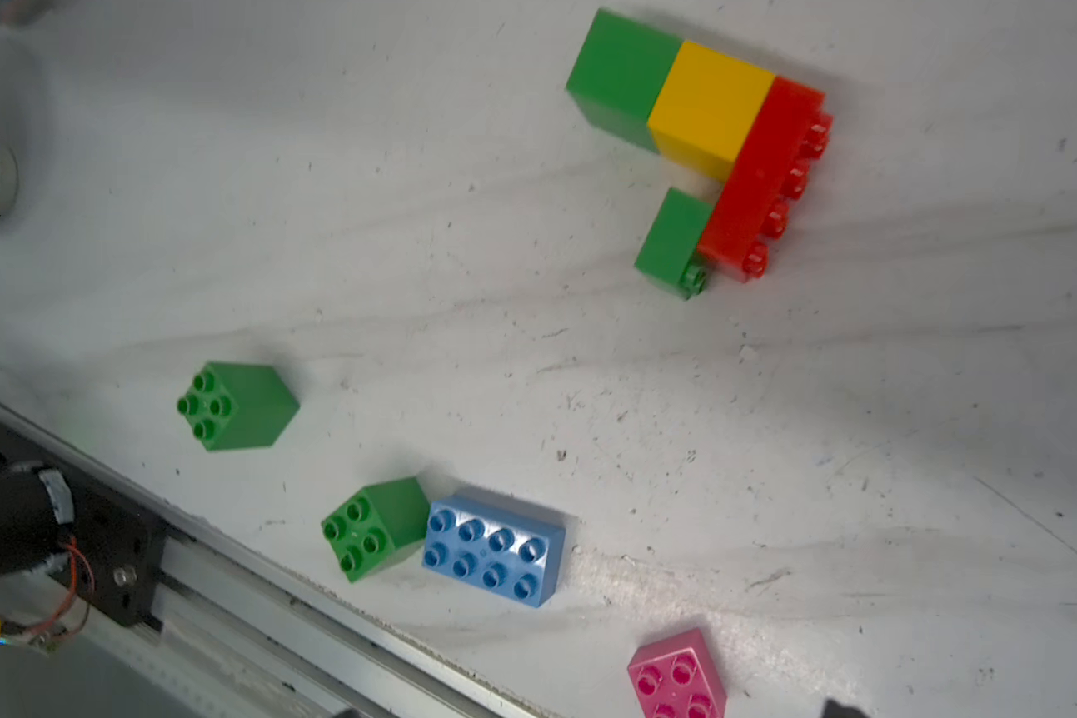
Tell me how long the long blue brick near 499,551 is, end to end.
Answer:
6.5 centimeters
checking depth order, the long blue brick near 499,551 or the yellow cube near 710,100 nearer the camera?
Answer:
The yellow cube
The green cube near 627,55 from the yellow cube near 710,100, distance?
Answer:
3.9 centimeters
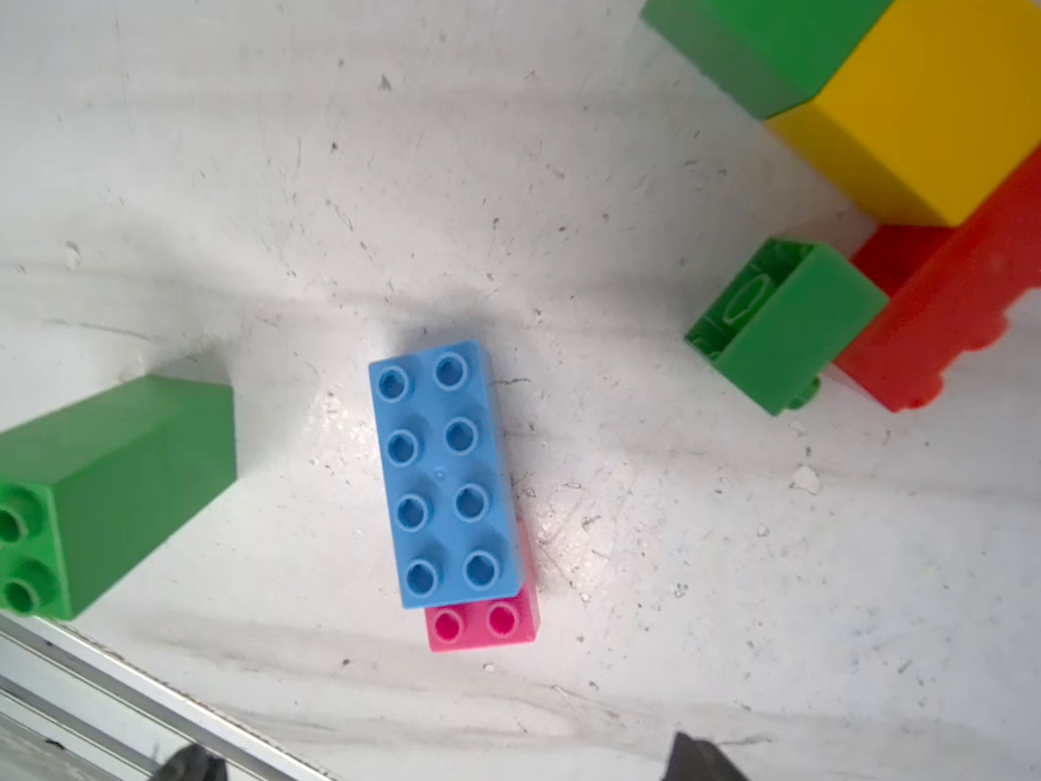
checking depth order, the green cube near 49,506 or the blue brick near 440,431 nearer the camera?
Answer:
The green cube
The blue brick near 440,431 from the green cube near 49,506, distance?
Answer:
8.9 centimeters
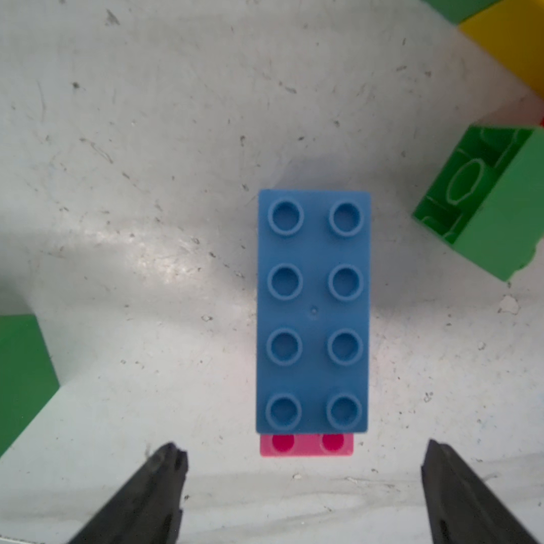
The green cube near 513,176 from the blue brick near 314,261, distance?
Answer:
5.2 centimeters
